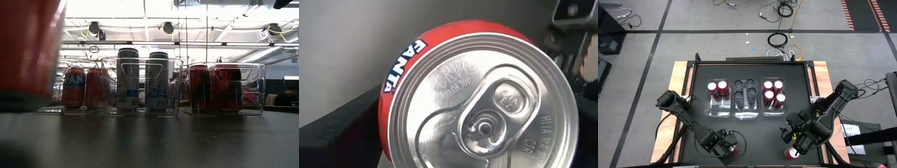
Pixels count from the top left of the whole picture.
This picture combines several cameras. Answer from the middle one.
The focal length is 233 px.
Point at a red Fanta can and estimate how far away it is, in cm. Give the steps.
Location: (477, 110)
Opposite edges: (380, 101), (575, 101)
Size in pixels = 575 - 380 = 195 px
True size ≈ 5.8 cm
Distance = focal length × true size / size in pixels = 233 × 5.8 / 195 = 6.9 cm
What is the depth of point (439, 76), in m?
0.070
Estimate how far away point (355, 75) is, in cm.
19.2
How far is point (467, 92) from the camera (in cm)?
7.0
